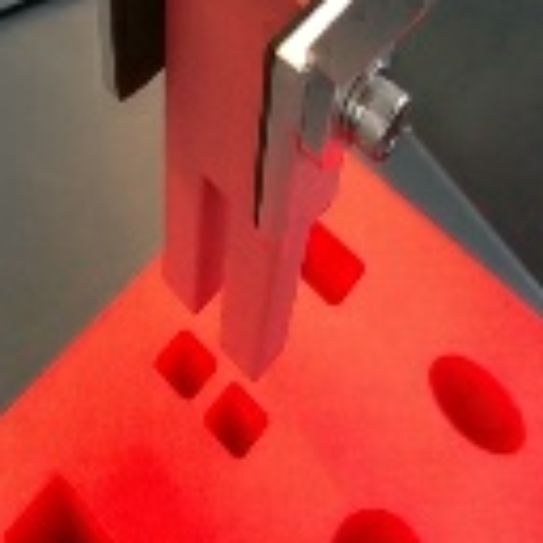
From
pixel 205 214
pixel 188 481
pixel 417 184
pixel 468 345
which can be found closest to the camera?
pixel 205 214

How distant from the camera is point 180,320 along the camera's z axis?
257 millimetres

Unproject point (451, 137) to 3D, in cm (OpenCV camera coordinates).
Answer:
(10.0, -5.7, 38.9)

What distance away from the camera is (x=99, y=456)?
225 mm

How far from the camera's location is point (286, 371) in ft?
0.839

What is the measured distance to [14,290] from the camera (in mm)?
306

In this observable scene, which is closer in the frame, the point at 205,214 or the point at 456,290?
the point at 205,214

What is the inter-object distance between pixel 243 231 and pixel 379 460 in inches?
4.39

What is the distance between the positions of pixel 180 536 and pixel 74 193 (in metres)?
0.172

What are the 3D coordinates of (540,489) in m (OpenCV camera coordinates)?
(0.096, 0.059, 0.254)

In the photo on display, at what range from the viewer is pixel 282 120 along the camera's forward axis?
0.114m

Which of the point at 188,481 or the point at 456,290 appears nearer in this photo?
the point at 188,481

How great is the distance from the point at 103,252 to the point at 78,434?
0.369ft

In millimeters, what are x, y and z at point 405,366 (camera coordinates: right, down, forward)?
(51, 28, 268)

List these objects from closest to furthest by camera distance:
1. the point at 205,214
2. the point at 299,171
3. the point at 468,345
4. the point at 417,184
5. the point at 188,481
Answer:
1. the point at 299,171
2. the point at 205,214
3. the point at 188,481
4. the point at 468,345
5. the point at 417,184

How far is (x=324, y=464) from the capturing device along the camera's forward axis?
0.792 feet

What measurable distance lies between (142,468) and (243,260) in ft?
0.287

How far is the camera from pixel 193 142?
16.1 centimetres

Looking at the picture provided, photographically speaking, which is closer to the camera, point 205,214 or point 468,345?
point 205,214

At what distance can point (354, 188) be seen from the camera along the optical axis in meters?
0.307

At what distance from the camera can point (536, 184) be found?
0.360 metres

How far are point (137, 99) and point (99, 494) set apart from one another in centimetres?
20.9

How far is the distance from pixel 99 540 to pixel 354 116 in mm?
163
